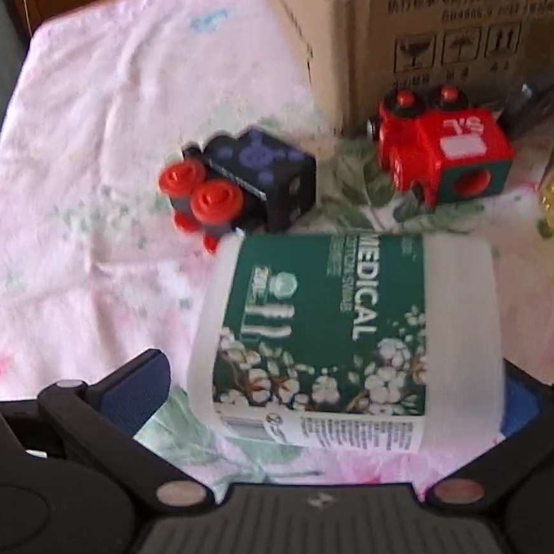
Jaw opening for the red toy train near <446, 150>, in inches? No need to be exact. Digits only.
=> 2
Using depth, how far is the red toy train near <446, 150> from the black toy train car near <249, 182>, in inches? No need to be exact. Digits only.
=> 3
